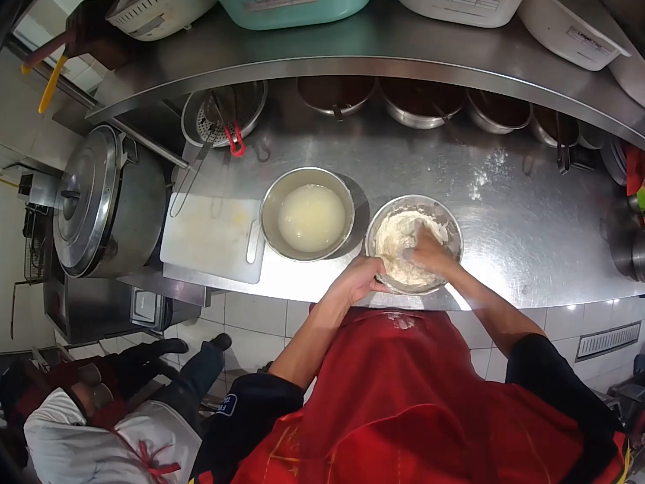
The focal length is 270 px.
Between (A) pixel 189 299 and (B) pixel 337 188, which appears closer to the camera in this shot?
(B) pixel 337 188

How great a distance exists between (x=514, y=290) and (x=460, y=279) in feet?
0.822

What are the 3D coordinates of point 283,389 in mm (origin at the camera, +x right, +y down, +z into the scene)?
(-68, 238, 382)

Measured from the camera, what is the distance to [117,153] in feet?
1.842

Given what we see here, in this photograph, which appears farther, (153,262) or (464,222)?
(153,262)

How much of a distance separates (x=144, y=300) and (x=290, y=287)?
935 millimetres

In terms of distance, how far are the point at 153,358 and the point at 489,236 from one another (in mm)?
2068

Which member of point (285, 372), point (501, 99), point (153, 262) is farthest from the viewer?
point (153, 262)

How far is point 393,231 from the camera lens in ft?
1.814

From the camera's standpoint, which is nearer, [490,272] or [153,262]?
[490,272]

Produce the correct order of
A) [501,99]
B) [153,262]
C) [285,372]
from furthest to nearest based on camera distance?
[153,262]
[501,99]
[285,372]

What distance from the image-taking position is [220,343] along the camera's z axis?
4.687 ft

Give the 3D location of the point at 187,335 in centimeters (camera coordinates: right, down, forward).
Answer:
(-90.4, 61.6, 152.3)

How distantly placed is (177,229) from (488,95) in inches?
34.58

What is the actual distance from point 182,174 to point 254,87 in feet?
1.037

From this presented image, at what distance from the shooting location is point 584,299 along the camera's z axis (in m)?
0.450

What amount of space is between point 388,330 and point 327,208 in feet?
0.936

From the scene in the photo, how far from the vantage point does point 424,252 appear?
1.436ft

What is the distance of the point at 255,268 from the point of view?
2.004 ft

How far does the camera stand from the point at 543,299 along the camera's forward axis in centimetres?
47.9

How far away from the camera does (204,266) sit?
2.069 feet

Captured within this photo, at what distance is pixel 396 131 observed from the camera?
1.998 feet

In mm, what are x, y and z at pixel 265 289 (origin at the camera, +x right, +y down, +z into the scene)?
(-143, 119, 648)
